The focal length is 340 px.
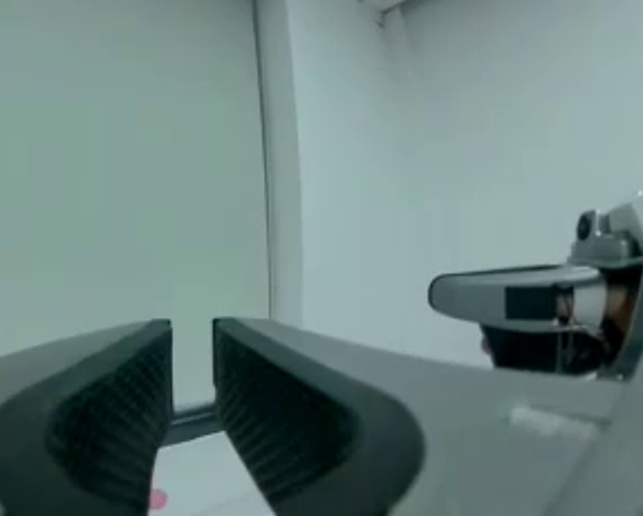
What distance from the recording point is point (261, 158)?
1363 millimetres

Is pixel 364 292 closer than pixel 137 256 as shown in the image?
No

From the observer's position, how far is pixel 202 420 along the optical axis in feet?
4.658

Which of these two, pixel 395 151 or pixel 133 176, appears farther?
pixel 395 151

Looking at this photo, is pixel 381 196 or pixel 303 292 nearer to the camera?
pixel 303 292

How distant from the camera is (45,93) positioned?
0.684m

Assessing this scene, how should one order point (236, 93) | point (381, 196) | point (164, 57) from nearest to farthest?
point (164, 57), point (236, 93), point (381, 196)

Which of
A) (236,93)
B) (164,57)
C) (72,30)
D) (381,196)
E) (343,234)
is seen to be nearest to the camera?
(72,30)

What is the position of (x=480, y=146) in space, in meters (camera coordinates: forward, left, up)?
(1.844, -0.885, 0.533)

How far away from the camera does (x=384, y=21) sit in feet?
6.412

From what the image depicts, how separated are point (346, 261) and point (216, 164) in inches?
26.51

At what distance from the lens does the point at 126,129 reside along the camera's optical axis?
0.909 m

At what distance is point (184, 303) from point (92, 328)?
32.5 centimetres

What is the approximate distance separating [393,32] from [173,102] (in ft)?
5.335

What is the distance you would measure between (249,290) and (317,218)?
15.01 inches

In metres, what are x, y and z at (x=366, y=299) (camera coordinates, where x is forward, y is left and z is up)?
(1.622, -0.196, -0.181)

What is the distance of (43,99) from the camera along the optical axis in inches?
26.92

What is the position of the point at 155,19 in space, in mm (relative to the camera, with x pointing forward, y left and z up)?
(933, 565, 881)

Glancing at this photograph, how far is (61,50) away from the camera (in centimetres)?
69.2

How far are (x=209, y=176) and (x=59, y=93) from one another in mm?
618

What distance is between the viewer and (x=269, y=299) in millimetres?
1429

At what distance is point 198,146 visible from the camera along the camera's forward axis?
1.130m

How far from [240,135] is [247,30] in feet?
1.762
